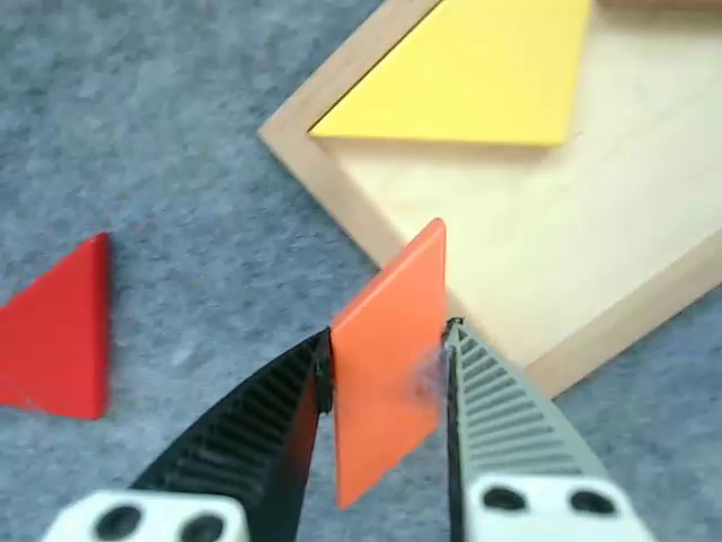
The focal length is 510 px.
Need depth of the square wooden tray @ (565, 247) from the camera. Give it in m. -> As far as I can tell, the square wooden tray @ (565, 247) is 0.152 metres from the camera.
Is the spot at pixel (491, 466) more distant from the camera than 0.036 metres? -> Yes.
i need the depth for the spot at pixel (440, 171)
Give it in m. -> The depth of the spot at pixel (440, 171) is 0.148 metres.
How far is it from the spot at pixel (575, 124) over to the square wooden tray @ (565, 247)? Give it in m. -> The direct distance between the spot at pixel (575, 124) and the square wooden tray @ (565, 247) works out to 0.035 metres.
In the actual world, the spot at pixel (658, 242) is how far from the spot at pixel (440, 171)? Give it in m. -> The real-world distance between the spot at pixel (658, 242) and the spot at pixel (440, 171) is approximately 0.067 metres.
